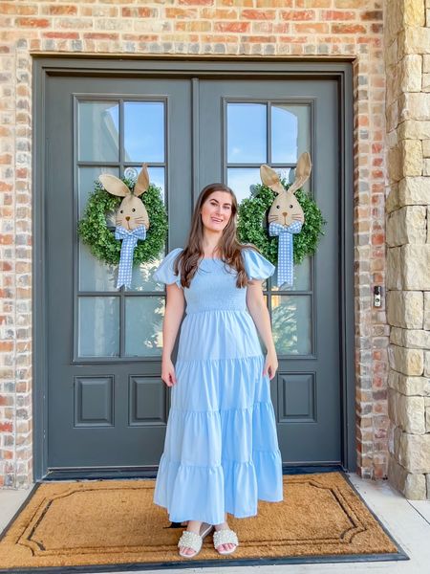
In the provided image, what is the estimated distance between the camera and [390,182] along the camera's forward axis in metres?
3.21

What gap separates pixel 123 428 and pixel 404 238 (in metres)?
2.18

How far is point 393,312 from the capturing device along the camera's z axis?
3.15 meters

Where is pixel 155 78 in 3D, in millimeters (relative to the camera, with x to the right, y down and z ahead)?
(-404, -1406, 3393)

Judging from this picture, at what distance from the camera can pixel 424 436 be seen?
294 centimetres

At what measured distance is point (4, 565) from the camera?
2.32 meters

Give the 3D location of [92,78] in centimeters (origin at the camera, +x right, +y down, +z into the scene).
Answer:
(-82, -139, 337)

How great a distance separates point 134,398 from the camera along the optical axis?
3.40 metres

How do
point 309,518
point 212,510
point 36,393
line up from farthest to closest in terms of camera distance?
1. point 36,393
2. point 309,518
3. point 212,510

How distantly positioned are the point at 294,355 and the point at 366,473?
88 cm

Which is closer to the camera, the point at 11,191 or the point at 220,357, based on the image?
the point at 220,357

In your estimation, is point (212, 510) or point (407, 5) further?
point (407, 5)

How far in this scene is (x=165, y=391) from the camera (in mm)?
3400

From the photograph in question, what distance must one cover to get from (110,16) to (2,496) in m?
3.06

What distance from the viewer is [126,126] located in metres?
3.42

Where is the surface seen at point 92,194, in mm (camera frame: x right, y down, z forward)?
(-817, -613, 3336)

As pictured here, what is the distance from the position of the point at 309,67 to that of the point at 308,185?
0.78 metres

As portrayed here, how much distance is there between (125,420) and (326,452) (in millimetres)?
1393

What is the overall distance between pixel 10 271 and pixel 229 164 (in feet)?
5.24

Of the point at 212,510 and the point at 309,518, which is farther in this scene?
the point at 309,518

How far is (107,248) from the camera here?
3.26 metres

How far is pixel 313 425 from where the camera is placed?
3.46 meters

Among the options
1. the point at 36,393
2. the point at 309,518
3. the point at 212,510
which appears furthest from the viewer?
the point at 36,393
